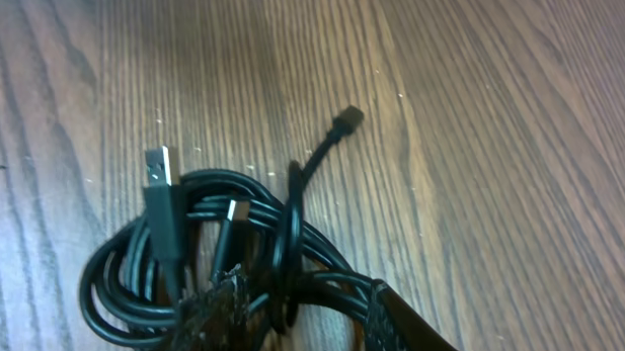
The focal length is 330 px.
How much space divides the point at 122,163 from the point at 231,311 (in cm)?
11.6

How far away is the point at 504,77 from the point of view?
0.205 m

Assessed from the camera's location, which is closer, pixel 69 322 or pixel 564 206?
pixel 69 322

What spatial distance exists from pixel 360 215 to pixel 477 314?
0.247 ft

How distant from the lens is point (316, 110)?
17.8 cm

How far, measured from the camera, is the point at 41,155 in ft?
0.495

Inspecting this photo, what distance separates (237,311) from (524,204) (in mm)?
172

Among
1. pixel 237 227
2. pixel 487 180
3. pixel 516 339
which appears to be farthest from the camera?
pixel 487 180

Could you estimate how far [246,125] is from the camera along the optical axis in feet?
0.557

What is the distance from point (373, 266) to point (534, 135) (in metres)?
0.129

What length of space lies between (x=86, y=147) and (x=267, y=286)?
0.110 m

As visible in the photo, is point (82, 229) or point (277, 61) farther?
point (277, 61)

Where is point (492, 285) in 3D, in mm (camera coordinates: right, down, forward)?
(92, 56, 167)

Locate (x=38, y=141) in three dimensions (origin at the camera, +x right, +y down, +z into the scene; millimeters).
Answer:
(-128, -16, 152)

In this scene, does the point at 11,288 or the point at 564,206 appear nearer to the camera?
the point at 11,288

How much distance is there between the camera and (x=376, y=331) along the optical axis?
0.083 meters

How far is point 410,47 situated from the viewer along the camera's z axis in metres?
0.200

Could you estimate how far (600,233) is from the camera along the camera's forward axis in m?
0.185

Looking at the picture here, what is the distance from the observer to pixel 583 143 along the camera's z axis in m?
0.200

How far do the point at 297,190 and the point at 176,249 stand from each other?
6.0 cm

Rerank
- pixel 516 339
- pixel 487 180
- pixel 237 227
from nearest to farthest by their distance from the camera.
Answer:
pixel 237 227 < pixel 516 339 < pixel 487 180

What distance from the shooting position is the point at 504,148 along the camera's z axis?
0.190 m

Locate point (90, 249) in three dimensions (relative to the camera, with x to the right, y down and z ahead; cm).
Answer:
(-9.8, 3.3, 14.3)
